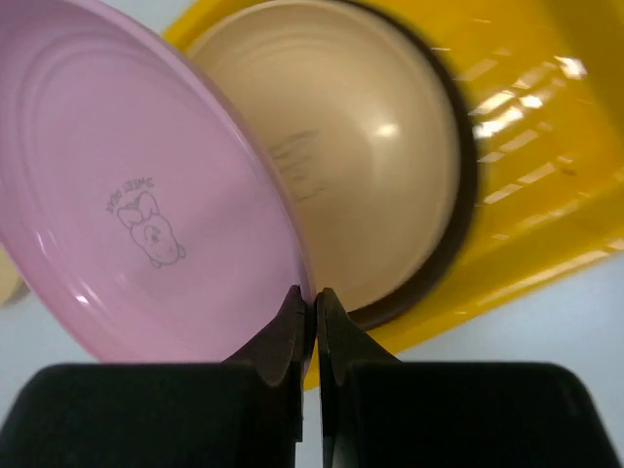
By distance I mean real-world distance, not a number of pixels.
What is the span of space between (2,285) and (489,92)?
1.595ft

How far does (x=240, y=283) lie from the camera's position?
16.0 cm

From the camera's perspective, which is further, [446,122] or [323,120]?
[323,120]

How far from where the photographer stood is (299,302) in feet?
0.40

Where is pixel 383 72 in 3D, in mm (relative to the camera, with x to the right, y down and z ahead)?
(37, -95, 218)

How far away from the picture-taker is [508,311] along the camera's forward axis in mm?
270

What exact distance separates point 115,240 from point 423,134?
0.570ft

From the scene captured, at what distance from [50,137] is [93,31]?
6.3cm

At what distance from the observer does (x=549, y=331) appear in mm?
265

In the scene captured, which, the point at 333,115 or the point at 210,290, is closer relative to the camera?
the point at 210,290

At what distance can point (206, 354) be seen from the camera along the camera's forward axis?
18.5 centimetres

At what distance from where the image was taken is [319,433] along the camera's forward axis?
1.095 feet

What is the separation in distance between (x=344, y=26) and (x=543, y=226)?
17.5 cm

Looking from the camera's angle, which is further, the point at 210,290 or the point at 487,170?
the point at 487,170

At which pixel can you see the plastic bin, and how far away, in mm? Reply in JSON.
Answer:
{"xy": [546, 146], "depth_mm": 243}

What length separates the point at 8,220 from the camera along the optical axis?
191mm

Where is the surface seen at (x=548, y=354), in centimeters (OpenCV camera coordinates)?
(16.2, 8.2, 26.8)

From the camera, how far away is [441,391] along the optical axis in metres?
0.03
